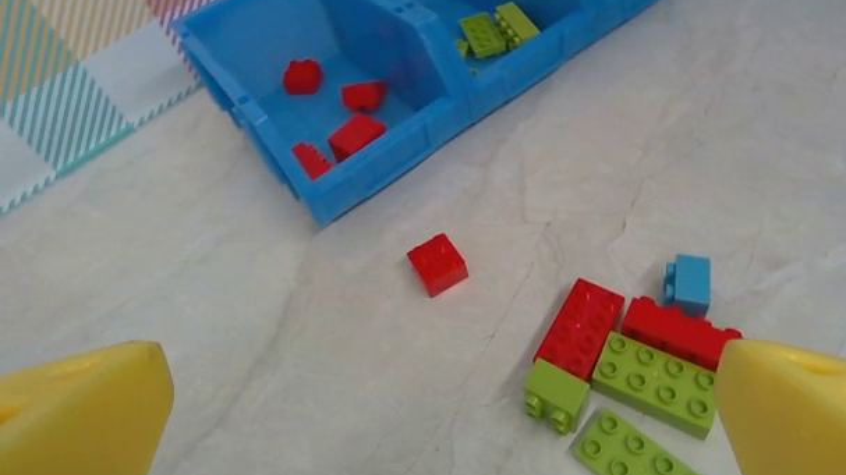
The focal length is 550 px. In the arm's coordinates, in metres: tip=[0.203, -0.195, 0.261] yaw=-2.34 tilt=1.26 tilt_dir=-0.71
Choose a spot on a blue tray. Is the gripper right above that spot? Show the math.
Blue tray: pixel (377, 177)
Where the gripper would land: below the picture
Error right in the picture ≈ -0.085 m
Error up in the picture ≈ 0.257 m
Picture right, in the arm's axes = (cos(yaw), sin(yaw)) = (cos(-2.34), sin(-2.34)) = (-0.696, -0.718)
Picture up, in the arm's axes = (-sin(yaw), cos(yaw)) = (0.718, -0.696)
Move = error right * picture right + error up * picture up = -0.085 * (-0.696, -0.718) + 0.257 * (0.718, -0.696) = (0.244, -0.118) m
Target = tip + move = (0.203, -0.195) + (0.244, -0.118) = (0.447, -0.313) m
Distance to move = sqrt(0.244^2 + (-0.118)^2) = 0.271 m
Lined up (within 0.02 m)? 0.271 >= 0.02, so no
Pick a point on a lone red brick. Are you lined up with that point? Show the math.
Lone red brick: pixel (438, 262)
Where the gripper would land: below the picture
Error right in the picture ≈ -0.039 m
Error up in the picture ≈ 0.182 m
Picture right, in the arm's axes = (cos(yaw), sin(yaw)) = (cos(-2.34), sin(-2.34)) = (-0.696, -0.718)
Picture up, in the arm's axes = (-sin(yaw), cos(yaw)) = (0.718, -0.696)
Move = error right * picture right + error up * picture up = -0.039 * (-0.696, -0.718) + 0.182 * (0.718, -0.696) = (0.158, -0.099) m
Target = tip + move = (0.203, -0.195) + (0.158, -0.099) = (0.361, -0.294) m
Distance to move = sqrt(0.158^2 + (-0.099)^2) = 0.186 m
Lined up (within 0.02 m)? 0.186 >= 0.02, so no
